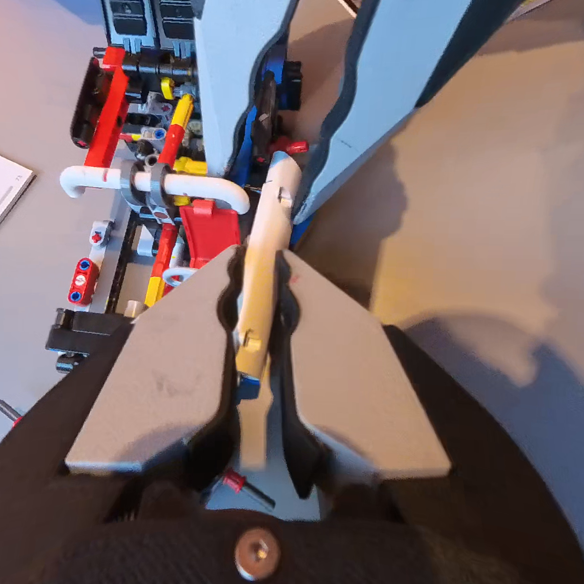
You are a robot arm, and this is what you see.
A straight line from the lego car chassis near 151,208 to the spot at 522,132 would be 211 millimetres long.
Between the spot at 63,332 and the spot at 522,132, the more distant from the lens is the spot at 522,132.
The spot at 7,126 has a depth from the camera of 223 millimetres.
